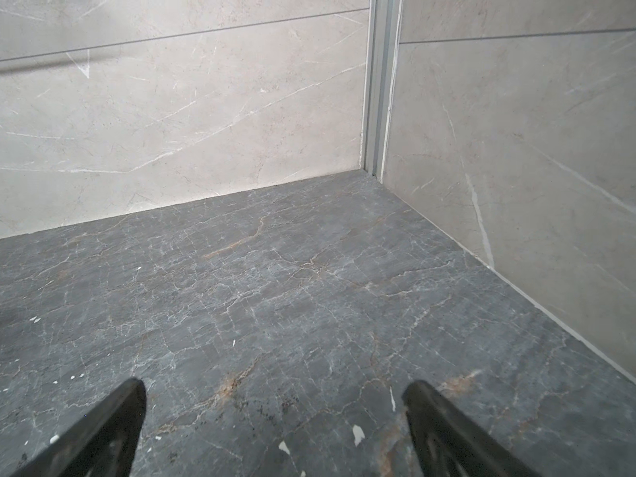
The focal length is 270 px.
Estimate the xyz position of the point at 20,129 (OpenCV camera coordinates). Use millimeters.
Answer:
(-446, -155, 338)

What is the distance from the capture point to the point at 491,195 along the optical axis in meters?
0.352

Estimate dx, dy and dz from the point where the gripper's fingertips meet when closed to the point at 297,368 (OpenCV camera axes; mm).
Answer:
(-2, 46, 118)

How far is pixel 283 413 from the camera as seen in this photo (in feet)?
0.606

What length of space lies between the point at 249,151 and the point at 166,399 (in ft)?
1.267

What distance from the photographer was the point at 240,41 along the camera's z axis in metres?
0.389

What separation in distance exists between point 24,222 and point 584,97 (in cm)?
74.6

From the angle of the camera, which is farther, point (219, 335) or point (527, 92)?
point (527, 92)

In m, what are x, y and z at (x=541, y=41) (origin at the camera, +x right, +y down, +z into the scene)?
(0.199, -0.167, 0.278)

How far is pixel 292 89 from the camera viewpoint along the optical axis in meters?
0.447

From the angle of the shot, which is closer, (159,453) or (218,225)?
(159,453)

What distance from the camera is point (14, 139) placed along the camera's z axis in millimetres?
341

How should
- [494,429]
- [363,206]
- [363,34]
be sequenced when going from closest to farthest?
[494,429] → [363,206] → [363,34]

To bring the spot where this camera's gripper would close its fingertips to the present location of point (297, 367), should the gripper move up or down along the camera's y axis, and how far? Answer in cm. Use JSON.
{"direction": "down", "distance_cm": 4.5}

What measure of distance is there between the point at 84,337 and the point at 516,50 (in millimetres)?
499

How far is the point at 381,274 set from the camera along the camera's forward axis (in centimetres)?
29.4

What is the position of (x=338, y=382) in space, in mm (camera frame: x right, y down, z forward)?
(14, 101, 203)

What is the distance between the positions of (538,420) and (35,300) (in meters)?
0.469

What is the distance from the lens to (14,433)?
16.3cm

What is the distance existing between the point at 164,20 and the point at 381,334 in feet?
1.517

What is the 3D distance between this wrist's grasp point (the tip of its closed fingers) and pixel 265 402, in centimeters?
11.6

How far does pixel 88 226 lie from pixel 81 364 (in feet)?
0.905

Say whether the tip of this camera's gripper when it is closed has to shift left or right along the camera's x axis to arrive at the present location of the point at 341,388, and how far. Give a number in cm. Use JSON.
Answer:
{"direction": "right", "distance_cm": 3.2}

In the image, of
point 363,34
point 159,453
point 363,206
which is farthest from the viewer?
point 363,34

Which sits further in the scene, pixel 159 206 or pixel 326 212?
pixel 159 206

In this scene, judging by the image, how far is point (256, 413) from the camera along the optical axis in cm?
18.4

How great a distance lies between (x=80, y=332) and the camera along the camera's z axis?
0.230 metres
